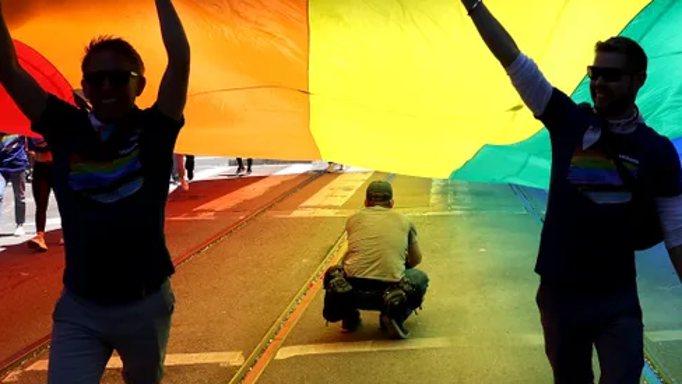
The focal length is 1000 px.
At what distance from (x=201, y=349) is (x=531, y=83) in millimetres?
4311

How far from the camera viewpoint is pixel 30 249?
41.4 ft

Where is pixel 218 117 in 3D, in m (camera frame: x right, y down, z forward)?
(-0.65, -0.40, 5.36)

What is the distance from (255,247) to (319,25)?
7924mm

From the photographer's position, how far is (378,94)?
505cm

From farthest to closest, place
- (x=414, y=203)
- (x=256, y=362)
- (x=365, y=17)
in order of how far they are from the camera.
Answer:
(x=414, y=203)
(x=256, y=362)
(x=365, y=17)

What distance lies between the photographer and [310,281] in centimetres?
1001

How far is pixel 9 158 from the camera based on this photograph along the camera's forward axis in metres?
13.0

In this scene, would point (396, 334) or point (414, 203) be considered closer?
point (396, 334)

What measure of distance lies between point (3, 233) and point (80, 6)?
10525 millimetres

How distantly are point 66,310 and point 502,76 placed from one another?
2404 mm

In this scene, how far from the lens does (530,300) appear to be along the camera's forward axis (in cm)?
872

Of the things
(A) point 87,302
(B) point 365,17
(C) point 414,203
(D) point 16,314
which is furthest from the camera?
(C) point 414,203

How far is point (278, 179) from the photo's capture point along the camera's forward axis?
82.1 feet

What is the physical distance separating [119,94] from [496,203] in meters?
14.5

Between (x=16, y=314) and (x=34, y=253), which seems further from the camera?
(x=34, y=253)

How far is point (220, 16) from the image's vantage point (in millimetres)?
4809

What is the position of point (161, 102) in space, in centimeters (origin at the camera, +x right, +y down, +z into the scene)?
(-65, -33, 369)

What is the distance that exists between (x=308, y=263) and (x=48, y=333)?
150 inches

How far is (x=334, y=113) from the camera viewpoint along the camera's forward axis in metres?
5.20

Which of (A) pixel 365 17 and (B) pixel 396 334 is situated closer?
(A) pixel 365 17

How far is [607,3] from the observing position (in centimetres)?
473

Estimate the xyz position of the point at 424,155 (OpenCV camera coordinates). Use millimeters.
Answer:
(433, -190, 5177)
